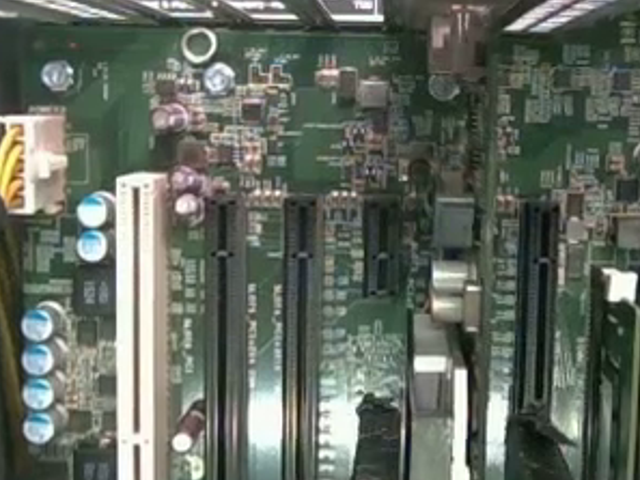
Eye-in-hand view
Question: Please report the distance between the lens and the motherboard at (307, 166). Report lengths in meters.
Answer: 0.223

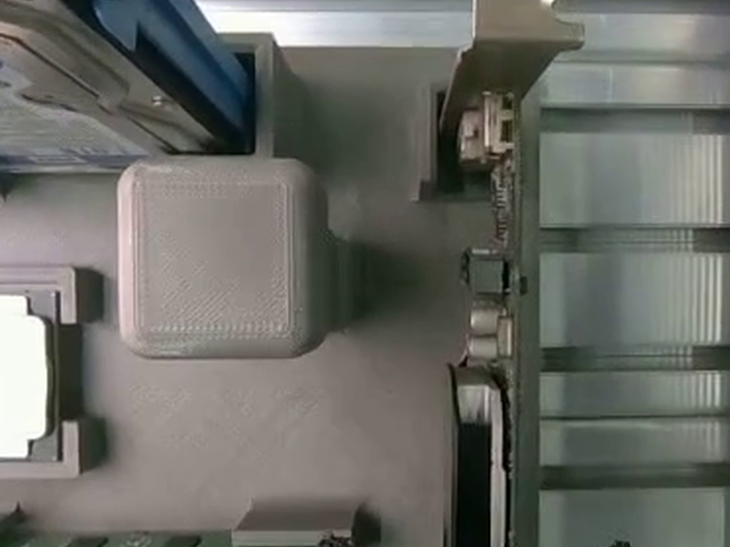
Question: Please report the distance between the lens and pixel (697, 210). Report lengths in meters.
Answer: 0.251

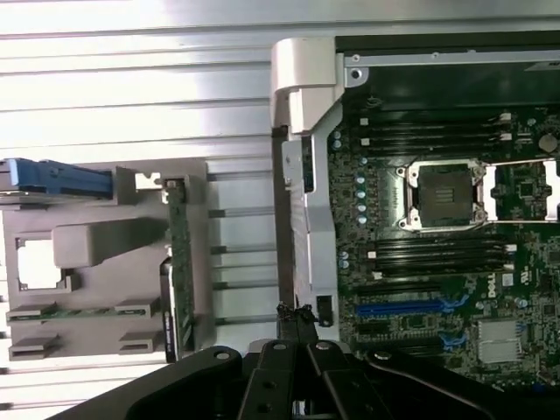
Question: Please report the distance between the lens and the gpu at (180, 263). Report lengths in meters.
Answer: 0.312

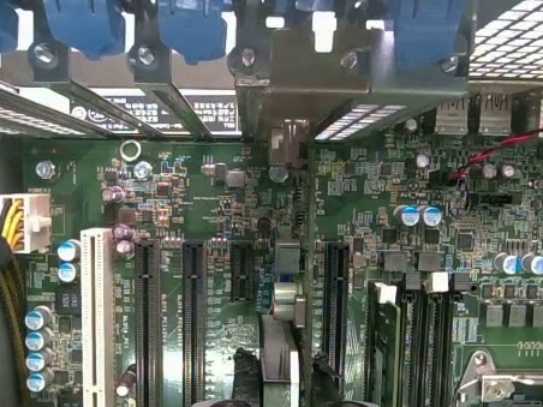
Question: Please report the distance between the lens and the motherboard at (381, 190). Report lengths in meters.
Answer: 0.208

